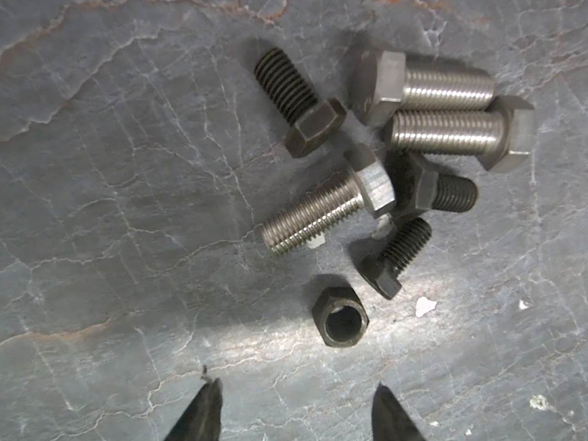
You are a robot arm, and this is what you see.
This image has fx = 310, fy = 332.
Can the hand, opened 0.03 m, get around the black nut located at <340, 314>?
Yes.

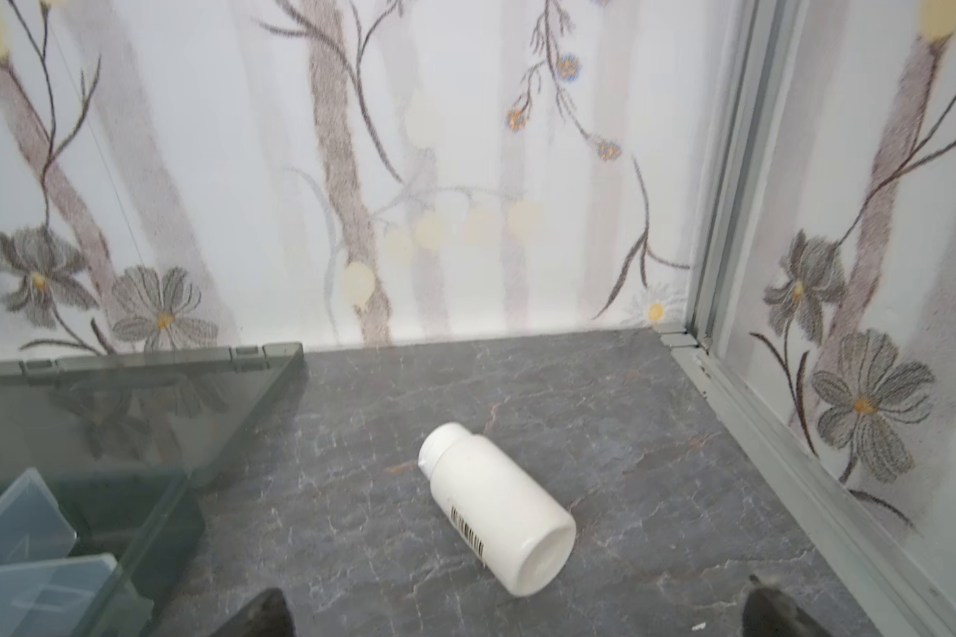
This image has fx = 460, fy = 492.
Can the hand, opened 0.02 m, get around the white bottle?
No.

